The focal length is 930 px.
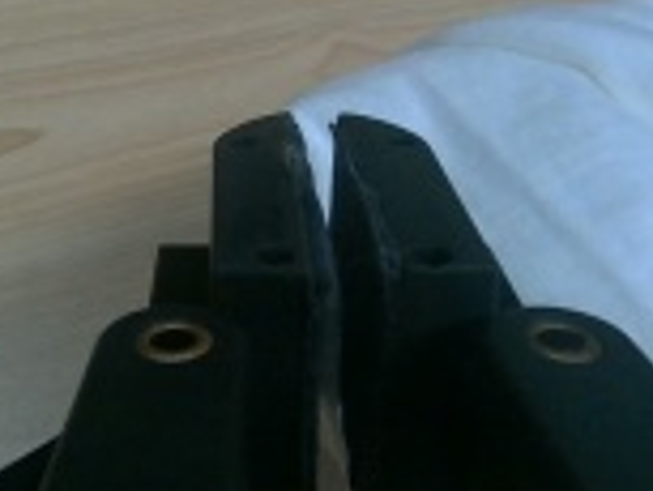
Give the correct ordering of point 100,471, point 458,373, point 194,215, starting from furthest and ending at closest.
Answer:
point 194,215 → point 458,373 → point 100,471

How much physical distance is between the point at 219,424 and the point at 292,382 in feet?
0.056

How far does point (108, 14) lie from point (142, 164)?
4.3cm

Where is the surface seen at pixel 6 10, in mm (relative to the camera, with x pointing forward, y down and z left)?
(197, -52, 71)

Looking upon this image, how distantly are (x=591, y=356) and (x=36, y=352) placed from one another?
0.356ft

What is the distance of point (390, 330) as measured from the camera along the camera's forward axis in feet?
0.265

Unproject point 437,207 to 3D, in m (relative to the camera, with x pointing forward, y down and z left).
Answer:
(0.090, -0.004, -0.010)

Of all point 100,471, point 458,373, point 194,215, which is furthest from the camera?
point 194,215

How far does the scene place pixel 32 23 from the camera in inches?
7.73

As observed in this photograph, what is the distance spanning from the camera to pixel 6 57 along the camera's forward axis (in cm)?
18.9

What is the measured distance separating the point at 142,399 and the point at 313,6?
0.165m

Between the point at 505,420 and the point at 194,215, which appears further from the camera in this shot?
the point at 194,215

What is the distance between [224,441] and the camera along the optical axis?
0.213 feet

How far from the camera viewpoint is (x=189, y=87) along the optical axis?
0.644 ft

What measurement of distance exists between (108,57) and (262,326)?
0.130 m

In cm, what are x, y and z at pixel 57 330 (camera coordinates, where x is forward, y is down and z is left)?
(16.0, 1.5, 4.7)

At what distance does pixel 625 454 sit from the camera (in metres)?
0.064

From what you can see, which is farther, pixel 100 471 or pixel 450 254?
pixel 450 254

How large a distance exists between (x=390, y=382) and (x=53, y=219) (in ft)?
0.352

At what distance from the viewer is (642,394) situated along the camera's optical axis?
0.070m

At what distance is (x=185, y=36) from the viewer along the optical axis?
0.204 m

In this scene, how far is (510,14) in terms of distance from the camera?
8.96 inches

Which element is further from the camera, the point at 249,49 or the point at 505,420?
the point at 249,49
